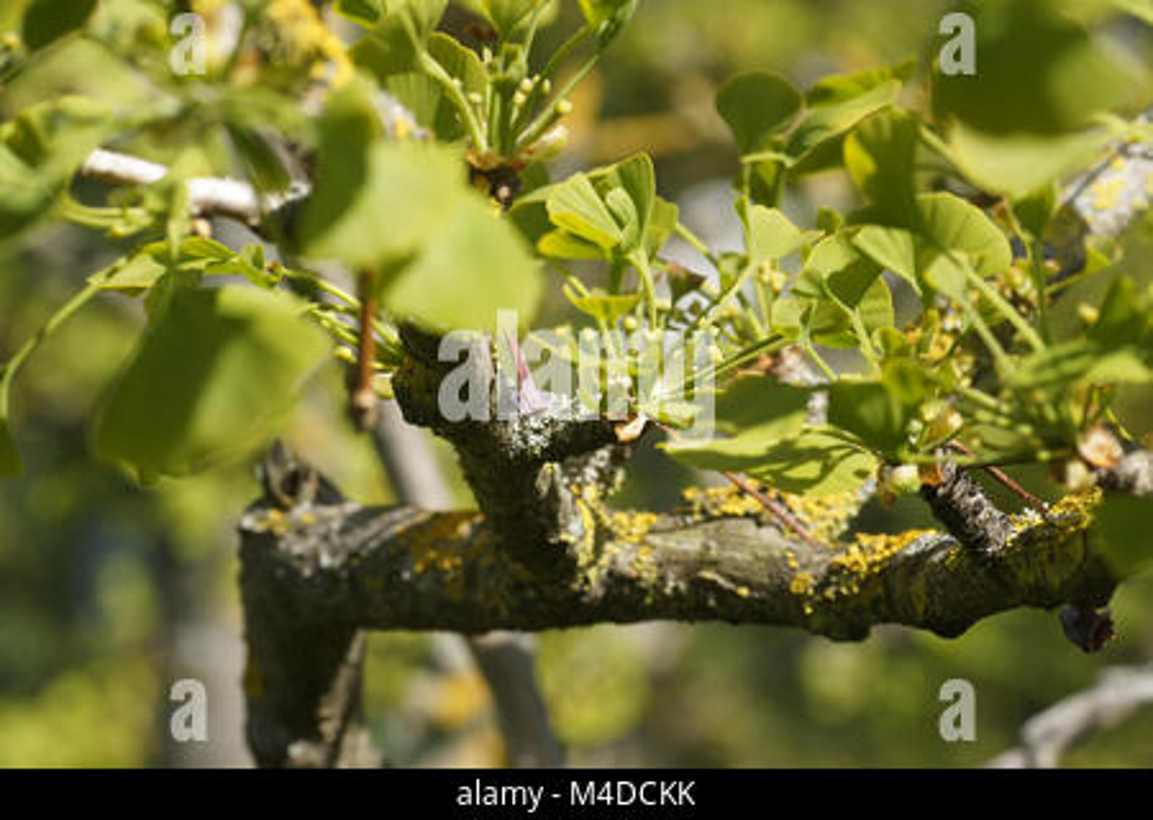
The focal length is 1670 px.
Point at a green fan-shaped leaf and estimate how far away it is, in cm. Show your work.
Pixel: (206, 380)
Edges: (108, 459), (301, 306)
Span in the image = √((301 − 108)² + (459 − 306)²) = 246 px
True span ≈ 5.2 cm
Depth = focal length × true span ÷ span in the image = 1670 × 5.2 ÷ 246 = 35.3 cm
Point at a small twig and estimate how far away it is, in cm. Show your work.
Pixel: (365, 354)
Edges: (362, 429), (367, 272)
Span in the image = √((367 − 362)² + (429 − 272)²) = 157 px
True span ≈ 3.5 cm
Depth = focal length × true span ÷ span in the image = 1670 × 3.5 ÷ 157 = 37.2 cm
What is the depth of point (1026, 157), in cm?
34.3
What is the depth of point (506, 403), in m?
0.49
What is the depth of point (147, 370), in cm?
35.6
